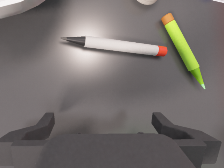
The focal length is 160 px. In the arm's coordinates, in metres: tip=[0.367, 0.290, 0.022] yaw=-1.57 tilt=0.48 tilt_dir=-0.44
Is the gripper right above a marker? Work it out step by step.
Marker: at (118, 45)
Where the gripper would land: (96, 116)
Offset right in the picture ≈ 0.020 m
Offset up in the picture ≈ 0.074 m
Picture right, in the arm's axes = (cos(yaw), sin(yaw)) = (cos(-1.57), sin(-1.57)) = (0.001, -1.000)
Picture up, in the arm's axes = (-sin(yaw), cos(yaw)) = (1.000, 0.001)
Move = offset right * picture right + offset up * picture up = 0.020 * (0.001, -1.000) + 0.074 * (1.000, 0.001) = (0.074, -0.020) m
Goal = tip + move = (0.367, 0.290) + (0.074, -0.020) = (0.441, 0.270) m
Length of the move = sqrt(0.074^2 + (-0.020)^2) = 0.077 m
Lined up (within 0.02 m)? 0.077 >= 0.02, so no
